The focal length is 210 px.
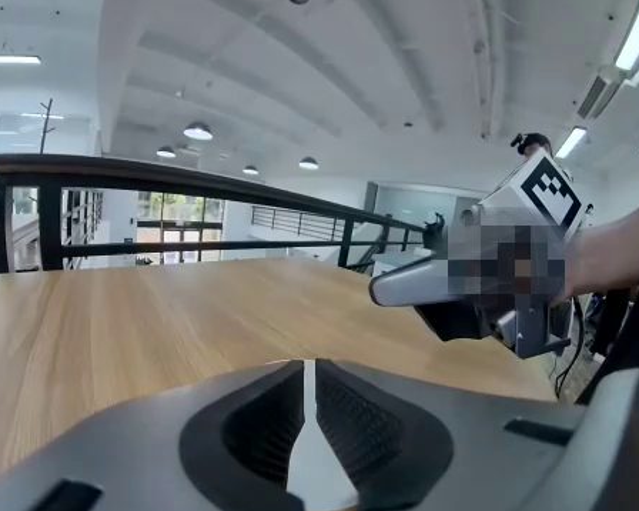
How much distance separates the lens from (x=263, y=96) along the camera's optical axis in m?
4.46

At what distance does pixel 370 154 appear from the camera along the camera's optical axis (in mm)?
6330

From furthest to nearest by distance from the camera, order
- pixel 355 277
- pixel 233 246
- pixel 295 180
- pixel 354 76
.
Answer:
pixel 295 180, pixel 354 76, pixel 233 246, pixel 355 277

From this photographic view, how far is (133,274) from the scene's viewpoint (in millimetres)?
399

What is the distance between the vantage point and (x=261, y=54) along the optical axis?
3144mm

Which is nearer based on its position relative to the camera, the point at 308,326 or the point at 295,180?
the point at 308,326

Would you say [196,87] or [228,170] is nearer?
[196,87]

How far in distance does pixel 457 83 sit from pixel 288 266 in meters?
4.79

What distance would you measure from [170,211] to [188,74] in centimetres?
511.7

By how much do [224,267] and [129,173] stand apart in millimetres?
384

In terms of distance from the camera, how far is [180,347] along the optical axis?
22.9cm

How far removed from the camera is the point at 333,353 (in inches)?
11.24

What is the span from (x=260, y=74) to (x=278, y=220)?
5.36 m

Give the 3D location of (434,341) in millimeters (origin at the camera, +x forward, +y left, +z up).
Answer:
(348, -205, -153)

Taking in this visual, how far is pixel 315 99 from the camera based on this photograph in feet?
15.64

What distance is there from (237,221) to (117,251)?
28.566ft

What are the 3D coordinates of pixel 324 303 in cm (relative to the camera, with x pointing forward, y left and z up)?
(45.6, -1.1, -10.2)

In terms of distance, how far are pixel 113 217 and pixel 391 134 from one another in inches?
378.26

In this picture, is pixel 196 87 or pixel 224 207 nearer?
pixel 196 87

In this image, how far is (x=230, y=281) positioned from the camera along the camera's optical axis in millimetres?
484

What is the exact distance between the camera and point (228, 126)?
5.85 m

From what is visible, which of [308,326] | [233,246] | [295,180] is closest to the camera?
[308,326]

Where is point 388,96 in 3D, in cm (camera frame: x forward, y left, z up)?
(421.1, -161.7, 364.1)
